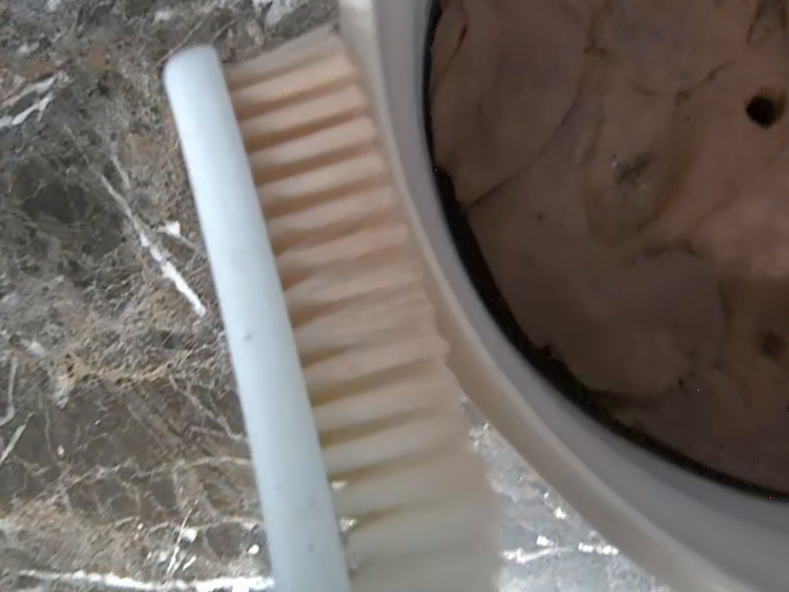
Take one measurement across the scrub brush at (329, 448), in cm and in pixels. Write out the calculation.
Physical span ≈ 2.9 cm
Opposite edges: (253, 460), (468, 428)
Span in the image = sqrt((468 - 253)^2 + (460 - 428)^2) = 217 px
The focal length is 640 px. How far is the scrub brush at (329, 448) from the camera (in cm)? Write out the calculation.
Distance from the camera = focal length * physical span / span in the image = 640 * 2.9 / 217 = 8.6 cm
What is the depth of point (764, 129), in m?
0.14
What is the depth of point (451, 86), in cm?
15.6
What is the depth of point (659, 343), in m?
0.15
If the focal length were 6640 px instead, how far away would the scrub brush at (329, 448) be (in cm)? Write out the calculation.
Distance from the camera = focal length * physical span / span in the image = 6640 * 2.9 / 217 = 88.7 cm
